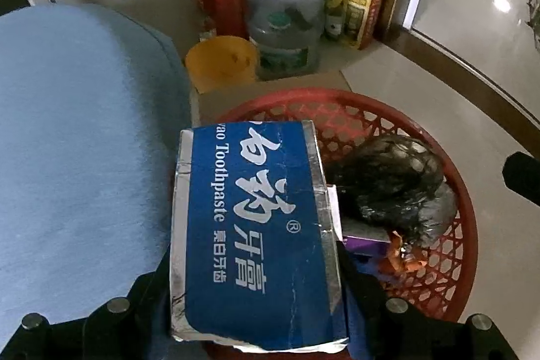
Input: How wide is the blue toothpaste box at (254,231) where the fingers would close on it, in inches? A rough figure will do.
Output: approx. 2 inches
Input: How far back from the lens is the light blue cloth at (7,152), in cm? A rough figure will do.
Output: approx. 19 centimetres
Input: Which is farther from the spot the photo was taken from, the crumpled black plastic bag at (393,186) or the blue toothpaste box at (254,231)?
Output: the crumpled black plastic bag
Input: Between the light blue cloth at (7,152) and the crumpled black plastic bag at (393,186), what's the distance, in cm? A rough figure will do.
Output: approx. 30 centimetres
